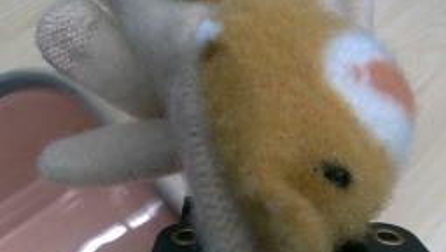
Question: distance camera the glove seen at (272, 118)
Use cm.
Answer: 6.6cm

Question: distance from camera to the surface at (280, 144)? Use cm.
Answer: 6.6cm

Question: Which is at a greater distance from the camera, the surface at (232, 242) or the surface at (436, 156)?
Answer: The surface at (436, 156)

Question: If you measured straight from the surface at (232, 242) to the glove seen at (272, 118) with a ruler, what would you get? Use cm.
Answer: 2.4cm

Question: Guess how far the surface at (352, 214) is from the lens. Use cm.
Answer: 6.9cm

Question: What's the distance from my viewpoint to the surface at (159, 34)? Use cm.
Answer: 8.4cm

Question: What's the range from the camera to the surface at (329, 207)? Use cm.
Answer: 6.7cm

